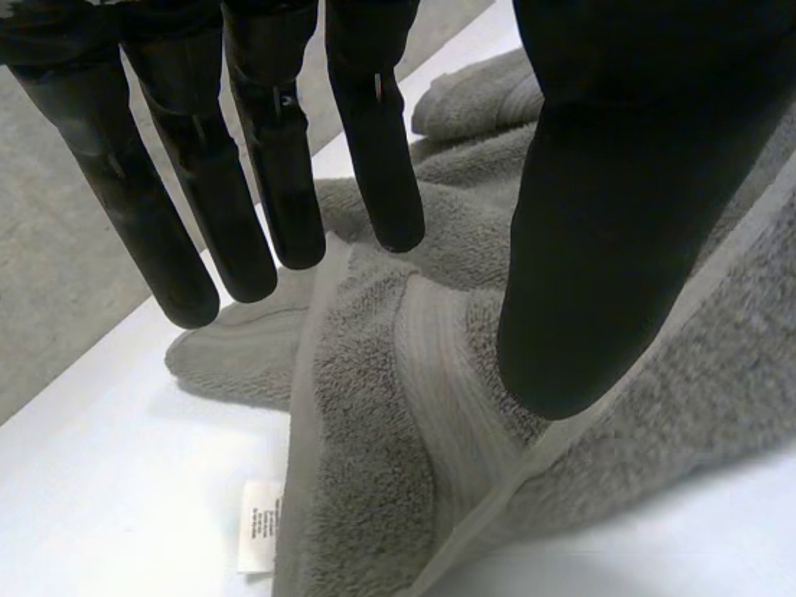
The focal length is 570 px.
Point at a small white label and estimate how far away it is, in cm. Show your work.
Position in the image: (261, 527)
Edges: (253, 574), (264, 481)
Apparent span = √((264 - 253)² + (574 - 481)²) = 94 px
Physical span ≈ 6.4 cm
Depth = focal length × physical span / apparent span = 570 × 6.4 / 94 = 38.8 cm
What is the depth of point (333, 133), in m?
0.769
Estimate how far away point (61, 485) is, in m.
0.479
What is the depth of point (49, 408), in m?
0.579
